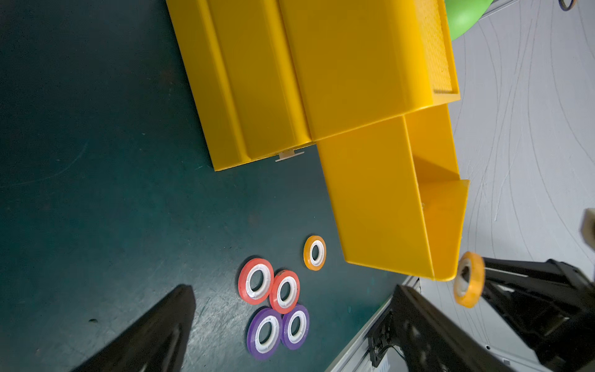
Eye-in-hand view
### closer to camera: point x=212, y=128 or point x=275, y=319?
point x=212, y=128

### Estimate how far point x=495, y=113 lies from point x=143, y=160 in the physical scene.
about 33 inches

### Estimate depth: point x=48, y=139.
about 6 inches

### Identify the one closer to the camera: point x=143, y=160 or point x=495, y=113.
point x=143, y=160

